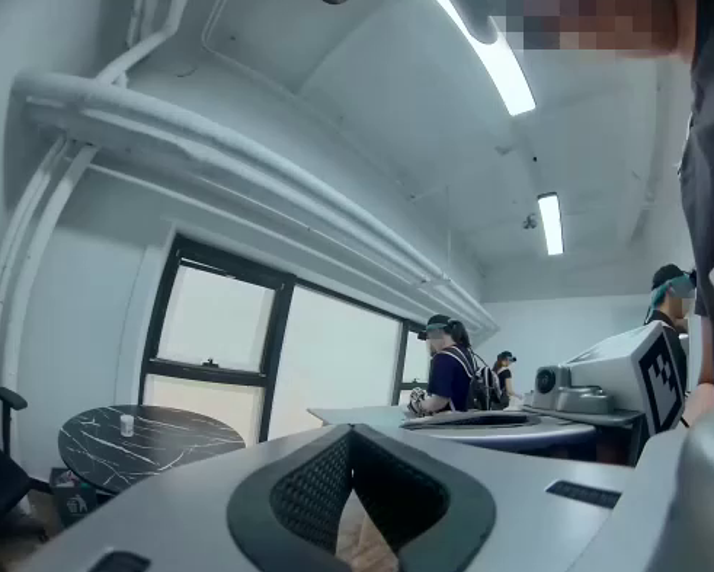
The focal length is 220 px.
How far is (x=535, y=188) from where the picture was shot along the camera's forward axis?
207.3 centimetres

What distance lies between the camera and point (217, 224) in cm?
119.5

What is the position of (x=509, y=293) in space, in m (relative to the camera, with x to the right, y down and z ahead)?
(2.700, 0.061, 3.488)

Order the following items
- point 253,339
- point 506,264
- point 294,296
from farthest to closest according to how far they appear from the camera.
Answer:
1. point 506,264
2. point 294,296
3. point 253,339

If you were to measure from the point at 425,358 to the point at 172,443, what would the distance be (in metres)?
3.103

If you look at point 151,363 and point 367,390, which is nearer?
point 151,363

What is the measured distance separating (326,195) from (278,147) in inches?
29.54

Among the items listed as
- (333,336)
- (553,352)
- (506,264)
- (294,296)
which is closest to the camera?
(294,296)

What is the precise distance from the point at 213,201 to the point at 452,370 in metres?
1.680

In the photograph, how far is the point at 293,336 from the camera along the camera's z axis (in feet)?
5.767

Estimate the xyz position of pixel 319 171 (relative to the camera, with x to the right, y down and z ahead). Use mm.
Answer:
(-292, -924, 1679)

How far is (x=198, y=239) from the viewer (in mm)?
1293

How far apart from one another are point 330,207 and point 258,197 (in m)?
0.405

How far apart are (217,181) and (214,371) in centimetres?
119.0

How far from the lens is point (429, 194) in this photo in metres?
2.494

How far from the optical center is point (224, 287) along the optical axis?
1.459 meters

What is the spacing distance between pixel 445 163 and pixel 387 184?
0.652 metres

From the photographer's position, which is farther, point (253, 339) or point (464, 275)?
point (464, 275)

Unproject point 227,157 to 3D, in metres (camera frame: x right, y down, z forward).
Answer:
(-0.635, -0.664, 0.953)

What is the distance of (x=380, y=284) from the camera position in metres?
2.125

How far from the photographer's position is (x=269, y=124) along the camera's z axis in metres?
1.415

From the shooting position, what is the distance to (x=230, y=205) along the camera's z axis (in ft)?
4.151

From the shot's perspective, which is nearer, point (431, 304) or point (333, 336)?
point (333, 336)
